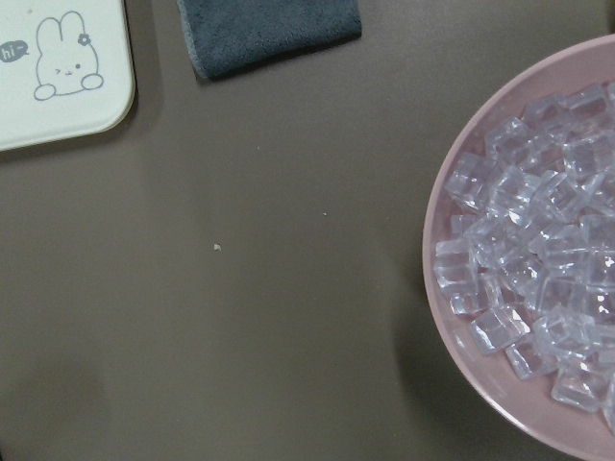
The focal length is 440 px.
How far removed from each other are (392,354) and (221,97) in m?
0.23

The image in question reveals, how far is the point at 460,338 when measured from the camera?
0.24 metres

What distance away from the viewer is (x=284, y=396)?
1.070 feet

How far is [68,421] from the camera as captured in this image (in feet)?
1.16

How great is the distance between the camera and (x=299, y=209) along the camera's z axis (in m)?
0.32

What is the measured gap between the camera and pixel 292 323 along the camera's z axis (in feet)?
1.07

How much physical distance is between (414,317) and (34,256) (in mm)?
302

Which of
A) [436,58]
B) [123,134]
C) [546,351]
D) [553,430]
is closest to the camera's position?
[553,430]

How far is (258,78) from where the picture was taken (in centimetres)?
32.6

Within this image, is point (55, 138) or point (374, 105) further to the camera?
point (55, 138)

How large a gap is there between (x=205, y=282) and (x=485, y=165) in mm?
211

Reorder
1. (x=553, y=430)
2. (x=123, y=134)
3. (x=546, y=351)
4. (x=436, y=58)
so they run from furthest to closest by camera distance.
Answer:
(x=123, y=134) → (x=436, y=58) → (x=546, y=351) → (x=553, y=430)

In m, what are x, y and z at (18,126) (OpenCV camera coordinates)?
(-0.232, -0.082, 0.355)

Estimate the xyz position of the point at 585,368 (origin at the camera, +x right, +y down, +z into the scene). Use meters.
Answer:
(0.152, 0.077, 0.243)

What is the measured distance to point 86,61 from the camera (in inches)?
13.60

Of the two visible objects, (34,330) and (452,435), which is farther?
(34,330)

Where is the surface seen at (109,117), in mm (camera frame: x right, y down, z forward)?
(-153, -85, 340)

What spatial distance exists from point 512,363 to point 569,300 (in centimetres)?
4.8

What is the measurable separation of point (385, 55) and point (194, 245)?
0.643 ft

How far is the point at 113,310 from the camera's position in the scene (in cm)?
34.7

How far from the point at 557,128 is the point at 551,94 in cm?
2.0

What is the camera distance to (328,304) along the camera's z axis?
321 millimetres

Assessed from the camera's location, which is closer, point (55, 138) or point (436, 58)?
point (436, 58)
